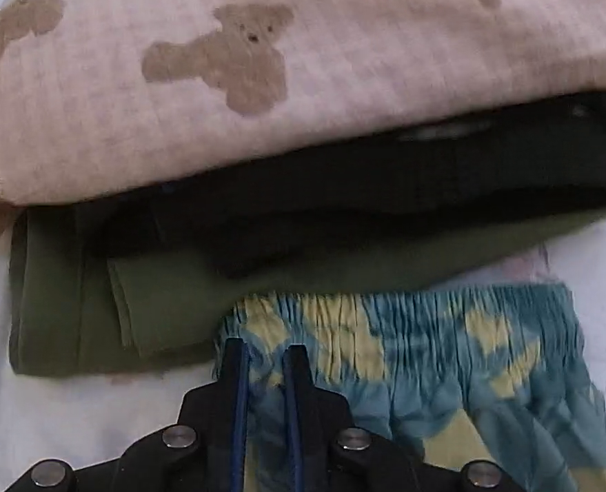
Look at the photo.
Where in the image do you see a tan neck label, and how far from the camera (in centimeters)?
Tan neck label not found.
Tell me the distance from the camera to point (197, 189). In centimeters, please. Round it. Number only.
10
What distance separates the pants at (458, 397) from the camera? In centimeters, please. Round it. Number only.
12
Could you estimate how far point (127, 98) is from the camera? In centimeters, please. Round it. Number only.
8
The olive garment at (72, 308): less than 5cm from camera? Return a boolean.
False
